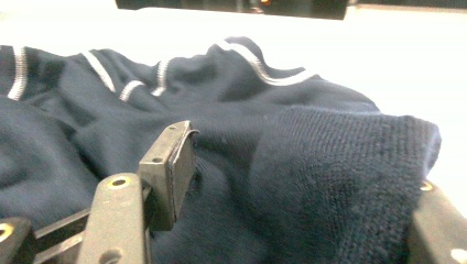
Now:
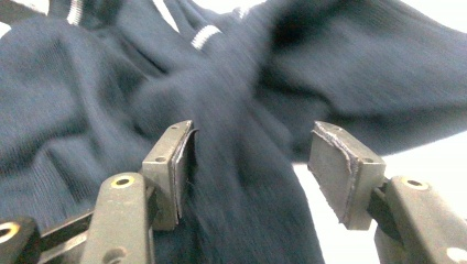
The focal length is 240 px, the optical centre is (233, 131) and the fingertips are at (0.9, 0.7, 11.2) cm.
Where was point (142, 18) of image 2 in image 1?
[80, 79]
